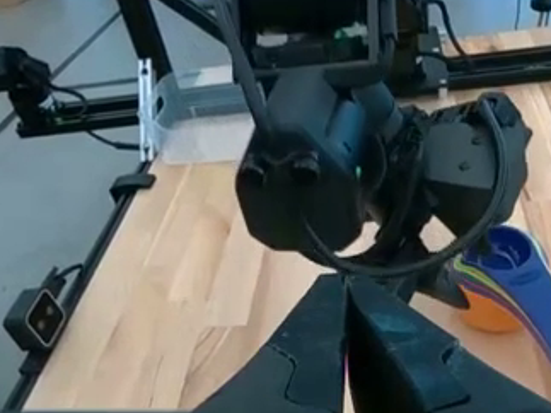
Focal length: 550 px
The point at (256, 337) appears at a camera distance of 51.4cm.
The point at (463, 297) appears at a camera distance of 38.8cm.
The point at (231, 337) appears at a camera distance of 51.8cm.
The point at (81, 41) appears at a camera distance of 393.5cm.
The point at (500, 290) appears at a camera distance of 41.1cm.
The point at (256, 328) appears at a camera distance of 52.1cm.
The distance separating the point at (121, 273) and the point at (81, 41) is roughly 373.8cm.
